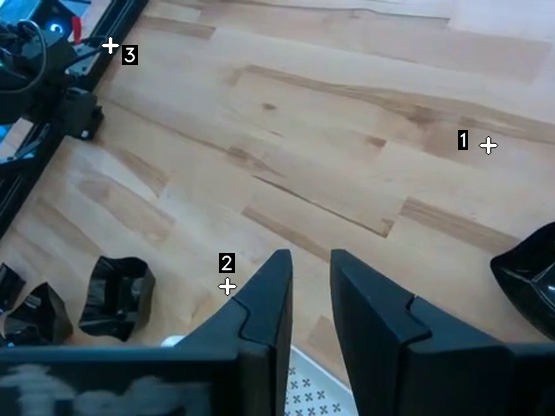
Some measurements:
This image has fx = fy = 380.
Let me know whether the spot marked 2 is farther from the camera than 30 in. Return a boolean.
False

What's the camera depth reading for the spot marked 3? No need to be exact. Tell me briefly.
25 in.

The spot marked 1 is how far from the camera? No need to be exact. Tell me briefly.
Estimated at 13 in.

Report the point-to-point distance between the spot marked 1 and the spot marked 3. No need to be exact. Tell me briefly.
Close to 24 in.

